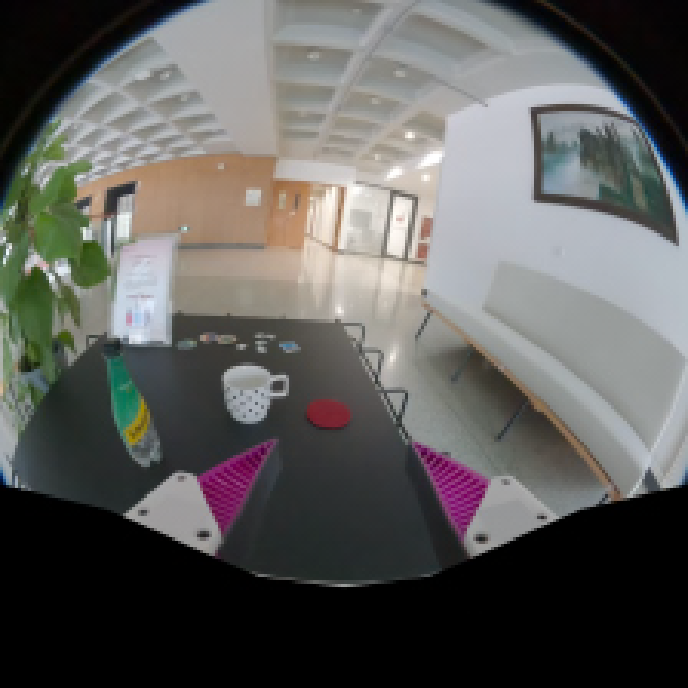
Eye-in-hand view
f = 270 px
Operator: The white sign at (142,296) farther than the bottle at (130,410) by in inches?
Robot: about 14.1 inches
Operator: Is the surface at (204,182) farther from the camera than the dark table at (308,477)?
Robot: yes
Operator: In terms of distance from the camera, by what margin does the surface at (477,231) exceed the surface at (526,370) in inches?
Robot: about 62.1 inches
Operator: Where along the depth axis is the surface at (234,437), counting from the camera in inches?
Robot: about 16.6 inches
Operator: Compute the depth of the surface at (508,419) in camera coordinates. (Unit: inches)
Robot: about 47.3 inches
